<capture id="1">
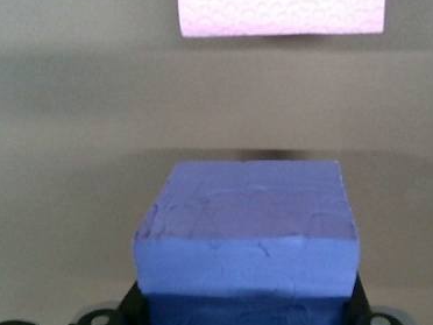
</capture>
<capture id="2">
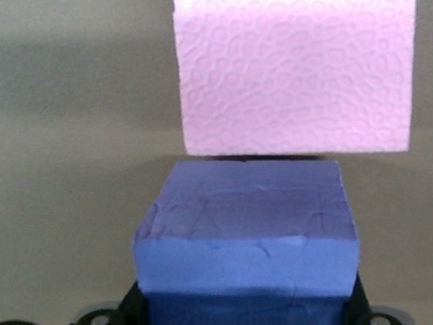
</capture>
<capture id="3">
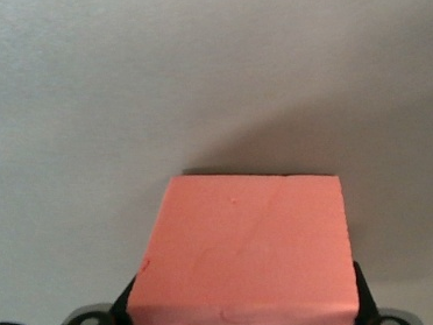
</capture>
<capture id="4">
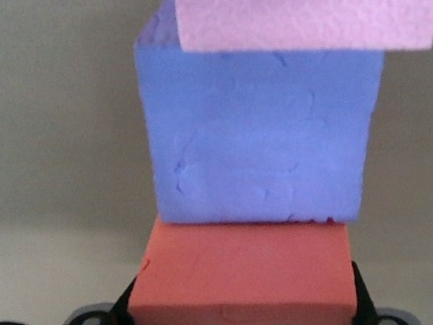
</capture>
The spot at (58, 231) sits 23.3 cm from the camera.
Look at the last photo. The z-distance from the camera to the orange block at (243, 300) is 12.1 cm.
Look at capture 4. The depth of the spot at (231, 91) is 12.1 cm.
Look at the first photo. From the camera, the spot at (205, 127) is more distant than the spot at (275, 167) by 4.7 cm.
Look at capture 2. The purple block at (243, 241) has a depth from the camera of 12.3 cm.
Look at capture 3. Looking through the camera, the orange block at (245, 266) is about 13.2 cm away.
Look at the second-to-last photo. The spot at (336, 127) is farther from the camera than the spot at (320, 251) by 2.3 cm.
